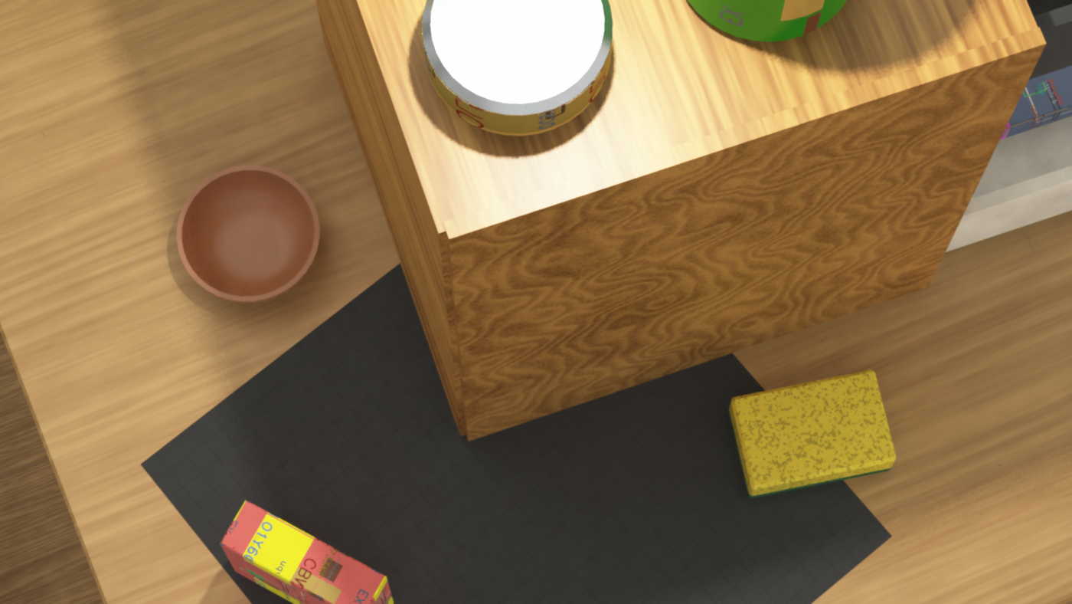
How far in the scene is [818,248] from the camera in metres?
1.44

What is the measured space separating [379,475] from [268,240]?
15.7cm

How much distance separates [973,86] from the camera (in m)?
1.26

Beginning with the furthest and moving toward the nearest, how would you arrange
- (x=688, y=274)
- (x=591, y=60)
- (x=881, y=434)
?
(x=881, y=434) > (x=688, y=274) > (x=591, y=60)

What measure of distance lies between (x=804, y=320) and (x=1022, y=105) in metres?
0.18

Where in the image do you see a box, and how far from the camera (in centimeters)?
(299,562), 147.1 centimeters

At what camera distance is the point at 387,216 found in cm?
157.5

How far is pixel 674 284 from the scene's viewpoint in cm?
140.7

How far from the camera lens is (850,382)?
1558 millimetres

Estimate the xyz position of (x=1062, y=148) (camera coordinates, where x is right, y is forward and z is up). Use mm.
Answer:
(314, 1615, 92)

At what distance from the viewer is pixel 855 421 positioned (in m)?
1.55

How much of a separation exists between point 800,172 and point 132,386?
478mm

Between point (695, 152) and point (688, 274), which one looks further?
point (688, 274)

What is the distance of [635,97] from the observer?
1.23m

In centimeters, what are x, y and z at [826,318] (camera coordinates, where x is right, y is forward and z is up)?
(17.1, 158.9, -1.0)

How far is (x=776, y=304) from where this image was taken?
1518 millimetres

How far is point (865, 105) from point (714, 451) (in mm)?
389

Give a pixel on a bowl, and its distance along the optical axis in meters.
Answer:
[248,234], 1.607 meters

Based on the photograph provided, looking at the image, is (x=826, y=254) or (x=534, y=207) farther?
(x=826, y=254)
